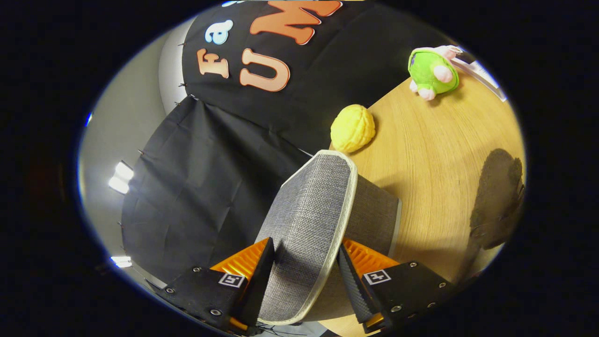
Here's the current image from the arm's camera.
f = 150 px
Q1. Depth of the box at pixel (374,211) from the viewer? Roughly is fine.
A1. The camera is 19 centimeters from the box at pixel (374,211).

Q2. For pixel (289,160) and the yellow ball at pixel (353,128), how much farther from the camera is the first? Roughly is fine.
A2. My estimate is 60 centimeters.

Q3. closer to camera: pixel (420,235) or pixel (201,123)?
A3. Pretty sure it's pixel (420,235).

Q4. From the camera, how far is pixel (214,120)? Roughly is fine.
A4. It's about 97 centimeters away.

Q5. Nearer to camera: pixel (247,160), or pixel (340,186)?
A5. Pixel (340,186) is the nearer one.

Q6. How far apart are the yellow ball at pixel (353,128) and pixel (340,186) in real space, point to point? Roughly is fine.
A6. It's about 31 centimeters.

